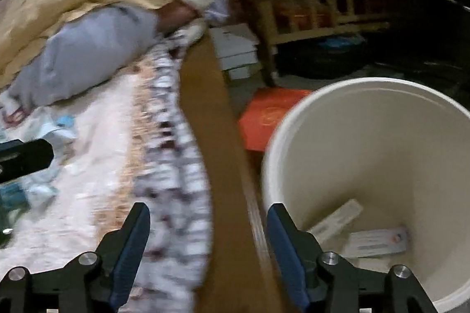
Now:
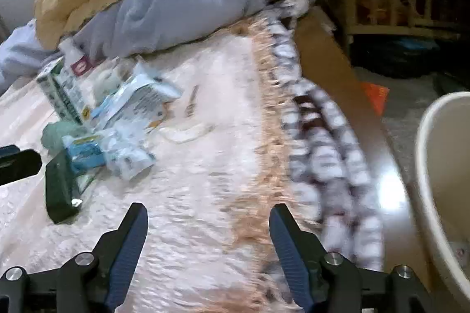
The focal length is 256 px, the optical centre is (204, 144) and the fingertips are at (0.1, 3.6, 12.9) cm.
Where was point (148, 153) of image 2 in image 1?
[50, 187]
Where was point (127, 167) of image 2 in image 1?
[34, 199]
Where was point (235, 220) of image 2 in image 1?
[97, 231]
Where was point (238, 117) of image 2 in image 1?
[114, 148]
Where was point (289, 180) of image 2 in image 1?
[133, 196]
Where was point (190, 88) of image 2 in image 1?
[89, 128]
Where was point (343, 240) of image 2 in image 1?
[167, 242]
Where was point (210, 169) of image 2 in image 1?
[89, 193]
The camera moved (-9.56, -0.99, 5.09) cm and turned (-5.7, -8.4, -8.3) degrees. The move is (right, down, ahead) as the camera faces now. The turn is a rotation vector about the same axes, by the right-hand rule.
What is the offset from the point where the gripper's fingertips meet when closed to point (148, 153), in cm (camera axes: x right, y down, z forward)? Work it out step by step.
In image 1: (50, 187)
Lens distortion: too large to triangulate
Depth by eye ≈ 24.4 cm
Right of the camera ≈ -5.5 cm
Down from the camera ≈ 0.9 cm
Offset = (right, down, depth) - fingertips = (-5.5, 0.9, 24.4) - (0.1, 3.6, 12.9) = (-5.6, -2.7, 11.5) cm
Between the fingers? no
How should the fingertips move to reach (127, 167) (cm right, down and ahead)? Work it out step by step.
In image 1: (34, 199)
Lens distortion: too large to triangulate
Depth by eye ≈ 22.6 cm
Right of the camera ≈ -7.1 cm
Down from the camera ≈ 2.2 cm
Offset = (right, down, depth) - fingertips = (-7.1, 2.2, 22.6) - (0.1, 3.6, 12.9) = (-7.2, -1.4, 9.7) cm
Between the fingers? no
